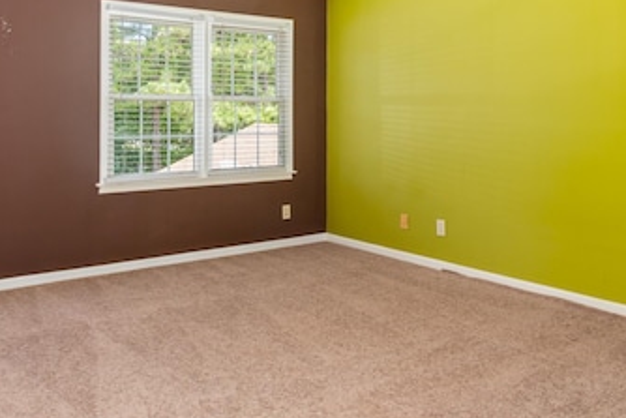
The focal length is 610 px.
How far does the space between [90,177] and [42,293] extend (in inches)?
35.2

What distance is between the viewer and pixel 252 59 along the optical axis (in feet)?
17.4

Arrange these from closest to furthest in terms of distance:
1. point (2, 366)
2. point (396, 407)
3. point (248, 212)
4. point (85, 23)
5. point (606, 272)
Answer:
point (396, 407) < point (2, 366) < point (606, 272) < point (85, 23) < point (248, 212)

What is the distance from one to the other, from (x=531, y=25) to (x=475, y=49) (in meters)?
0.47

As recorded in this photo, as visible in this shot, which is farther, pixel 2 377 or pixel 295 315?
pixel 295 315

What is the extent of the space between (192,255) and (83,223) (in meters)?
0.91

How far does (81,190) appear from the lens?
456 cm

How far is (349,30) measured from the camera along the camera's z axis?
542 centimetres

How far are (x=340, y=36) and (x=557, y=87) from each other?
7.67ft

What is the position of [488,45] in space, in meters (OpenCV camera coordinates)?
(1.22, -1.14, 4.15)

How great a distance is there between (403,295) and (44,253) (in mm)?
2544

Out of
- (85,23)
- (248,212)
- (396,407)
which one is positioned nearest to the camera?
(396,407)

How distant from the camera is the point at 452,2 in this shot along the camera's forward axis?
4.37 m

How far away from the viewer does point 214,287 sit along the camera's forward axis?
4.30 meters

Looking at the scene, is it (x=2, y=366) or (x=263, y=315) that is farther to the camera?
(x=263, y=315)

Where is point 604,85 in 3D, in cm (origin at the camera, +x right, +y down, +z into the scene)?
(172, -73, 352)

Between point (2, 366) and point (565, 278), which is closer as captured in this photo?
point (2, 366)

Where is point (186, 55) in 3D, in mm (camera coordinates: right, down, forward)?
(-1036, -1266, 4953)

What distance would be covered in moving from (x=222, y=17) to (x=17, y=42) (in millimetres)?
1601

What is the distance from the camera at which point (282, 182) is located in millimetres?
5576

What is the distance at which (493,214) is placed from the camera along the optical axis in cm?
427

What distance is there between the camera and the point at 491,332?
3.35 meters

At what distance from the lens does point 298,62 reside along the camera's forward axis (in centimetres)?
556
